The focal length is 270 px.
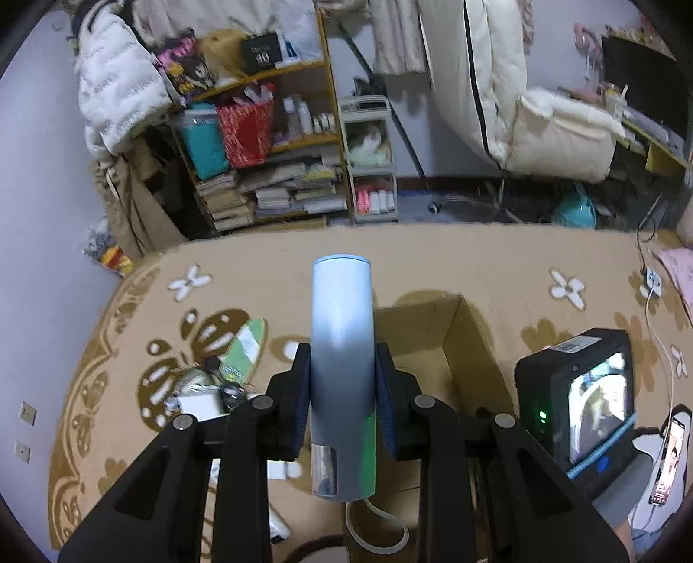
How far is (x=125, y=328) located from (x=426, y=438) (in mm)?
600

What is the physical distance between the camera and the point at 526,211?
42.22 inches

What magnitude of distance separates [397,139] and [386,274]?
1060 millimetres

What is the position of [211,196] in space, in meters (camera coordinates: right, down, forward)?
(-0.599, -0.393, 1.071)

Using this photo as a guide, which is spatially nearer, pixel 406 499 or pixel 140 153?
pixel 406 499

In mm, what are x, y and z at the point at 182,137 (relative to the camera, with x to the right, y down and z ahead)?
(-668, -606, 848)

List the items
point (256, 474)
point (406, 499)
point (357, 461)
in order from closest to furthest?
point (256, 474) < point (357, 461) < point (406, 499)

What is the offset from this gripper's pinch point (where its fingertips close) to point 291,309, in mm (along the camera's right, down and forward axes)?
(-78, 5, 275)

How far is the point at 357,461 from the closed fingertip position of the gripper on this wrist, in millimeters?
55

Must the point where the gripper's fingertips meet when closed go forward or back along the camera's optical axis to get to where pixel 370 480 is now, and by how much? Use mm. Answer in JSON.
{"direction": "back", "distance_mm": 39}

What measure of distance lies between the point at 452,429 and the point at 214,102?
118.0 cm

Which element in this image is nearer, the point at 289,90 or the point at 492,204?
the point at 289,90

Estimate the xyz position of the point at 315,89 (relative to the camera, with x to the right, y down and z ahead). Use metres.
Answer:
(-0.113, -0.822, 0.919)

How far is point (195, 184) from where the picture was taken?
1.01 metres

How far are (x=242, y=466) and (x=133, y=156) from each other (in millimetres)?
1318

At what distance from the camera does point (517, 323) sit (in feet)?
1.07

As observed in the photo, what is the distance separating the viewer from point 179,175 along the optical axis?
1.08 m

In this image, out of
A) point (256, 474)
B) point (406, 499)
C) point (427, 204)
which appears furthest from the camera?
point (427, 204)

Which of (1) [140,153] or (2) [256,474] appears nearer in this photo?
(2) [256,474]

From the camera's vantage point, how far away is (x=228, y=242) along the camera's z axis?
0.55 meters

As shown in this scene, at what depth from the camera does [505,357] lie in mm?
298

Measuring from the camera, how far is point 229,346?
0.37 metres

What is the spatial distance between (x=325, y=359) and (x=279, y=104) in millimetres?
1122

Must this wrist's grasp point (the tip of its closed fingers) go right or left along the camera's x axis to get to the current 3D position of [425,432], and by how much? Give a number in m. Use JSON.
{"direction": "right", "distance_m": 0.024}

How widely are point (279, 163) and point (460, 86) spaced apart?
83.6 centimetres

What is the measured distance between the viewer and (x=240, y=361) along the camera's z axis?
0.34 meters

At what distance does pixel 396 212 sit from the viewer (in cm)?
116.5
